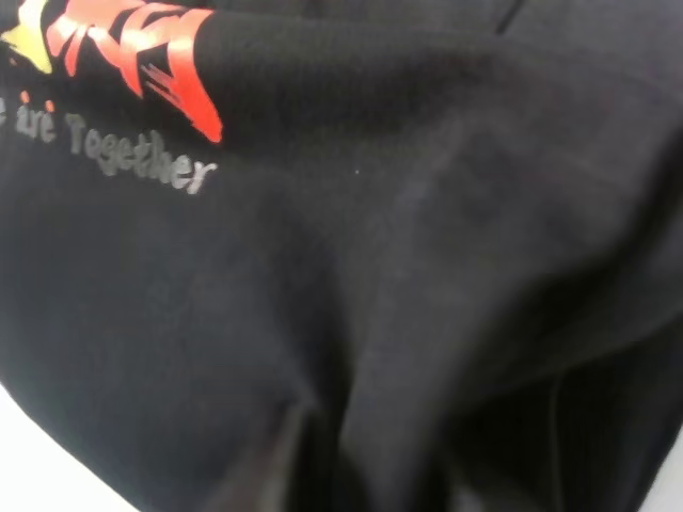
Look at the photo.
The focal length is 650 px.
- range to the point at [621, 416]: 12 cm
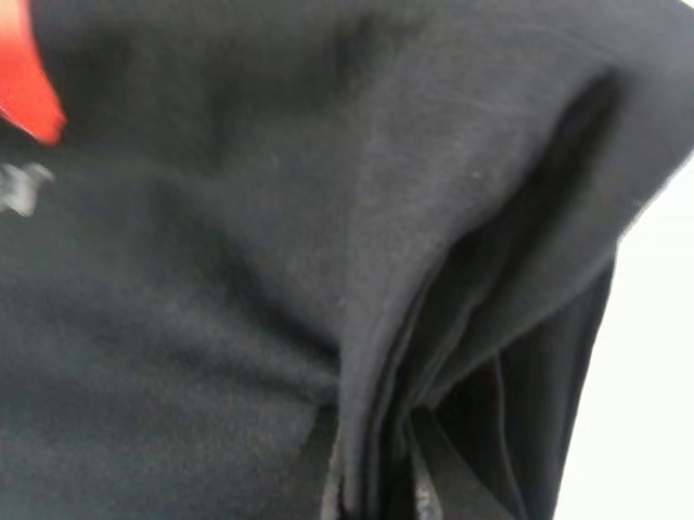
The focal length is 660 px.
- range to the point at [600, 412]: 17 cm
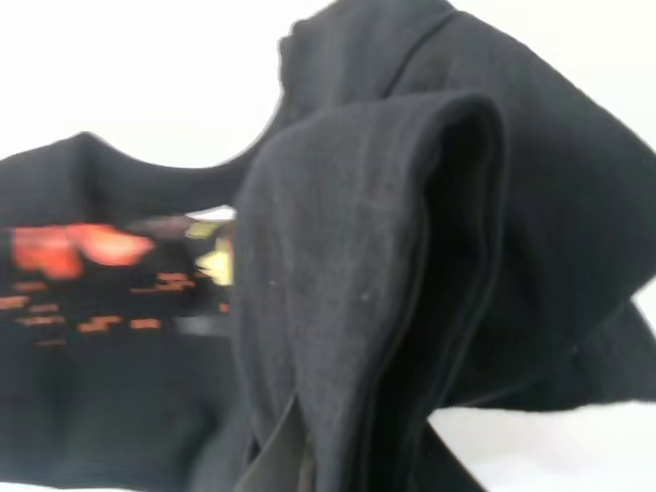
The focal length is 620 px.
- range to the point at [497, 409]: 27 cm
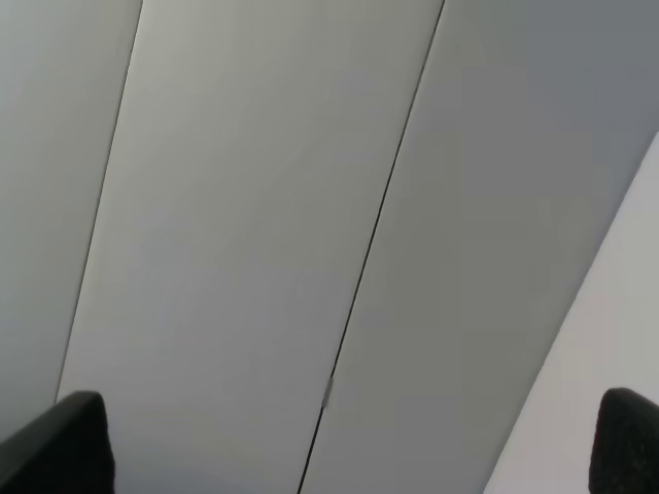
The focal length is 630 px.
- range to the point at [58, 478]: 9 cm
